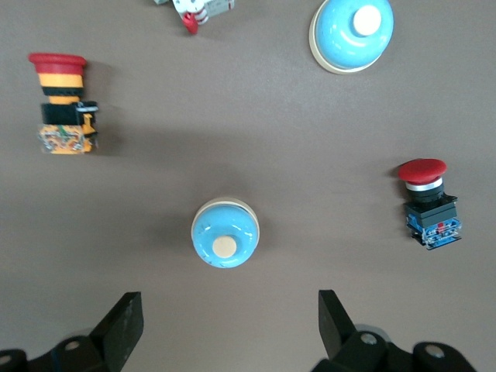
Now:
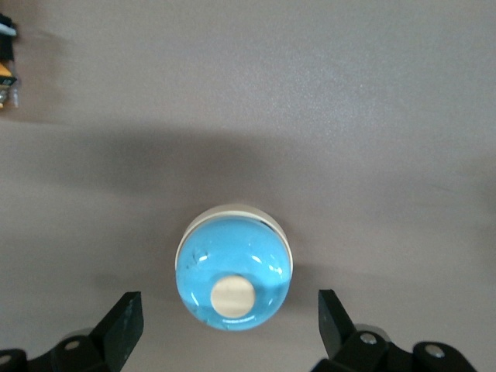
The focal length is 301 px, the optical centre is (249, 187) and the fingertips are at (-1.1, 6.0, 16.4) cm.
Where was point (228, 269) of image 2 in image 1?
[221, 233]
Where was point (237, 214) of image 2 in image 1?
[226, 203]
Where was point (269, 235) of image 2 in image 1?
[244, 215]
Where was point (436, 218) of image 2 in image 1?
[344, 200]
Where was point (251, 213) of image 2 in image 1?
[234, 202]
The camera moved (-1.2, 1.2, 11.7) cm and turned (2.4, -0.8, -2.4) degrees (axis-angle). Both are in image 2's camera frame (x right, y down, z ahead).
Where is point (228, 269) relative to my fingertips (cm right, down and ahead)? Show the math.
In image 1: (221, 233)
Lens distortion: small
Without the rotation = (221, 233) rotated by (-2.4, 0.8, 2.4) degrees = (223, 245)
Disparity in y = 245 − 269 = -24 px
Pixels from centre = 245 − 187 = 58 px
Depth = (focal length × move down − pixels from centre × move ahead) ÷ disparity = (301 × 1.2 − 58 × 11.7) ÷ (-24) = (361.2 − 678.6) ÷ (-24) = -317.4 ÷ (-24) = 13.2 cm
Right of the camera = (x − centre x) × depth ÷ focal length = (228 − 249) × 13.2 ÷ 301 = -0.9 cm
Down from the camera = (y − centre y) × depth ÷ focal length = (269 − 187) × 13.2 ÷ 301 = 3.6 cm
From the fingertips = (right, down, depth) − fingertips = (-0.9, 3.6, 13.2) − (-1.1, 6.0, 16.4) = (0.2, -2.4, -3.2) cm
Is that point where the fingertips would close? no
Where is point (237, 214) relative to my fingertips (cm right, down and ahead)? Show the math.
In image 1: (226, 203)
Lens distortion: small
Without the rotation = (226, 203) rotated by (-2.4, 0.8, 2.4) degrees = (229, 215)
Disparity in x = 229 − 237 = -8 px, too small to triangulate
Depth ≈ 15.7 cm
Right of the camera = (x − centre x) × depth ÷ focal length = (237 − 249) × 15.7 ÷ 301 = -0.6 cm
Down from the camera = (y − centre y) × depth ÷ focal length = (214 − 187) × 15.7 ÷ 301 = 1.4 cm
From the fingertips = (right, down, depth) − fingertips = (-0.6, 1.4, 15.7) − (-1.1, 6.0, 16.4) = (0.5, -4.6, -0.7) cm
Is that point where the fingertips would close? no
